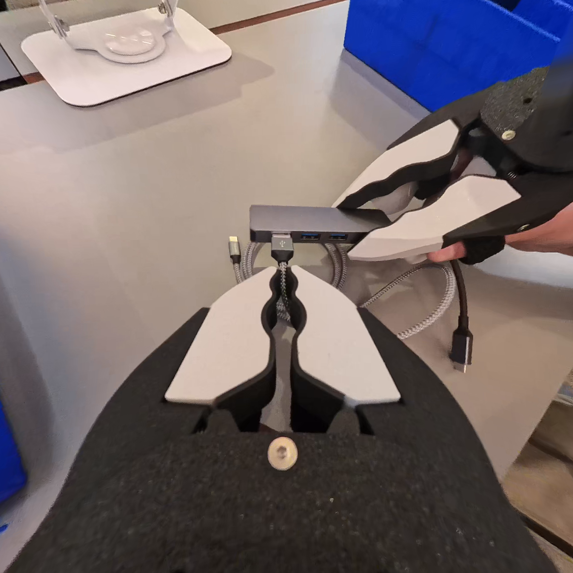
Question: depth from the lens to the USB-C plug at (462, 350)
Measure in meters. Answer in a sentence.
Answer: The z-distance from the camera to the USB-C plug at (462, 350) is 0.183 m.

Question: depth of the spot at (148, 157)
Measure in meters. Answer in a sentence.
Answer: The z-distance from the camera to the spot at (148, 157) is 0.252 m.

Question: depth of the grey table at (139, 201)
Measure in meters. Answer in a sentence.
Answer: The z-distance from the camera to the grey table at (139, 201) is 0.229 m.

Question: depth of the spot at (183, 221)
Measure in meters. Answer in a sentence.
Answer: The z-distance from the camera to the spot at (183, 221) is 0.225 m.

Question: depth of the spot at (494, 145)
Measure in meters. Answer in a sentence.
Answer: The z-distance from the camera to the spot at (494, 145) is 0.142 m.

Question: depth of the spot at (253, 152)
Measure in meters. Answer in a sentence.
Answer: The z-distance from the camera to the spot at (253, 152) is 0.268 m.

